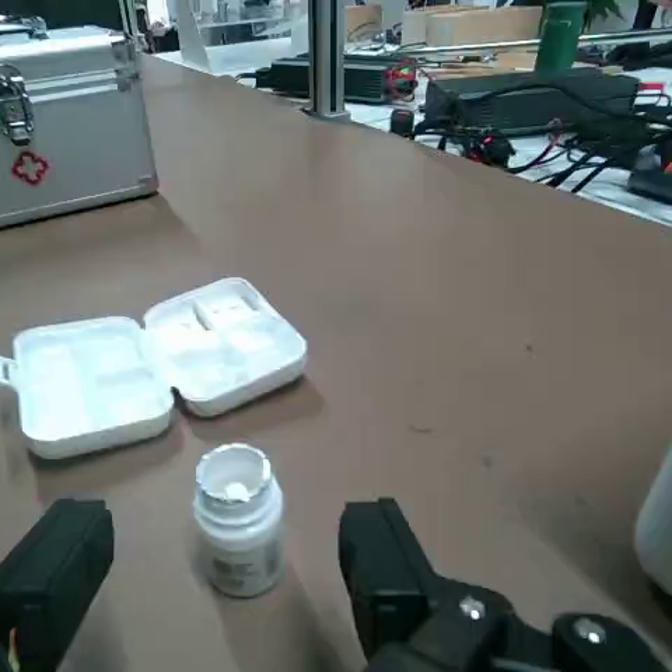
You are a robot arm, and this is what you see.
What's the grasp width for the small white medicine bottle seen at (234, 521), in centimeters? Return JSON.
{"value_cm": 3.1}
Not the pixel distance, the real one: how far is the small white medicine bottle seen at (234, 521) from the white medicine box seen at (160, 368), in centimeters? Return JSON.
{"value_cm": 14.1}
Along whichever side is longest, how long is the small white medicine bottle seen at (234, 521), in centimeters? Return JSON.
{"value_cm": 6.0}
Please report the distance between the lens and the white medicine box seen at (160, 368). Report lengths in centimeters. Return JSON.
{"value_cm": 31.0}
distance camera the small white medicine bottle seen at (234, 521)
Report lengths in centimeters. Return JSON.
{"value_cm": 18.6}
